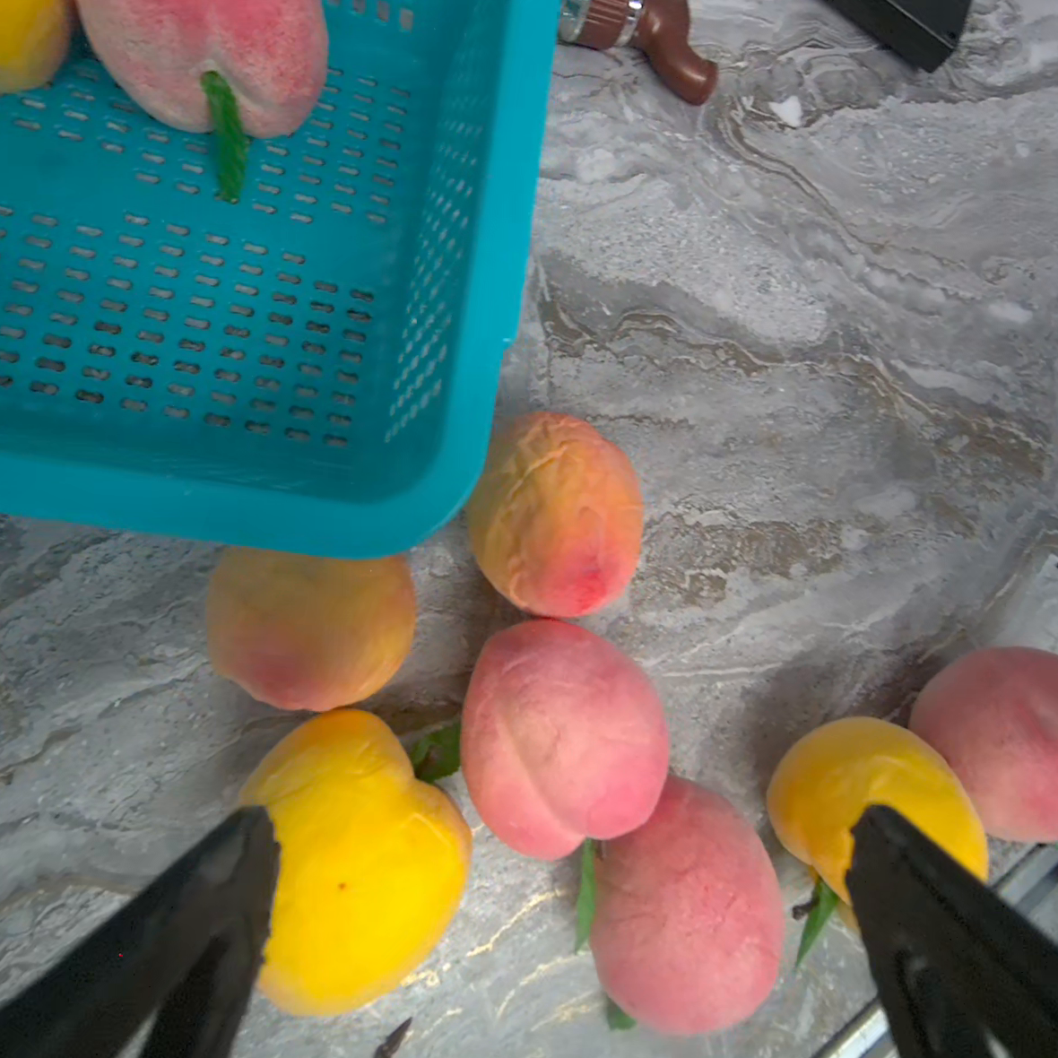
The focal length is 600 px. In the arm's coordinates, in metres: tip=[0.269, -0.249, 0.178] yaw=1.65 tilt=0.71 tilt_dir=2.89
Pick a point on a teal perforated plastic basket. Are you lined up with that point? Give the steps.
Teal perforated plastic basket: pixel (94, 488)
Where the gripper would land if it went straight down: (478, 732)
Gap right in the image: about -0.096 m
Gap up in the image: about 0.062 m
Image right, in the arm's axes = (cos(yaw), sin(yaw)) = (cos(1.65), sin(1.65)) = (-0.079, 0.997)
Image up, in the arm's axes = (-sin(yaw), cos(yaw)) = (-0.997, -0.079)
Move = gap right * image right + gap up * image up = -0.096 * (-0.079, 0.997) + 0.062 * (-0.997, -0.079) = (-0.054, -0.101) m
New position = tip + move = (0.269, -0.249) + (-0.054, -0.101) = (0.215, -0.350) m
Distance to move = sqrt((-0.054)^2 + (-0.101)^2) = 0.115 m
Lined up (within 0.02 m)? 0.115 >= 0.02, so no
